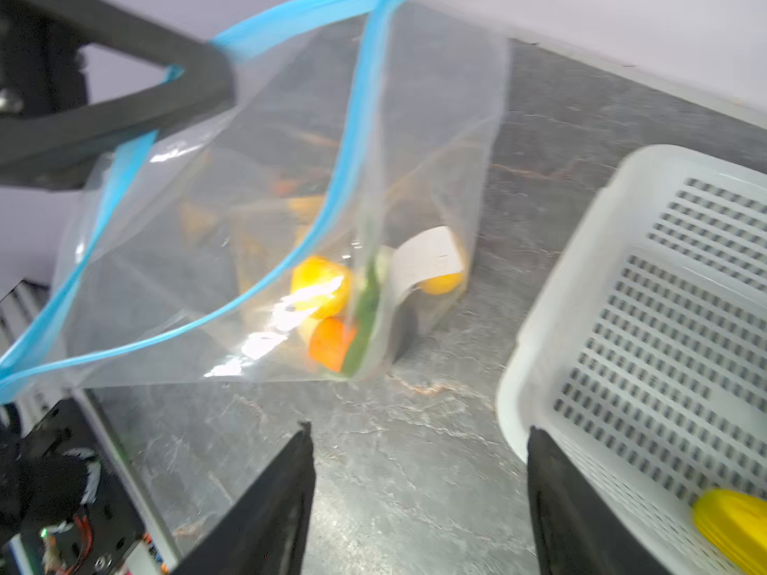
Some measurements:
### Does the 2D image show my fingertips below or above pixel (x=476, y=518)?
above

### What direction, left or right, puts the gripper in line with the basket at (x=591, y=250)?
right

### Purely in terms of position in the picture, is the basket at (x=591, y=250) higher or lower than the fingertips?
higher

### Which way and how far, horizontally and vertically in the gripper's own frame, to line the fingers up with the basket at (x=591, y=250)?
right by 0.138 metres / down by 0.039 metres

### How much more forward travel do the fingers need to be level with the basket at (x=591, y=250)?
0.184 metres

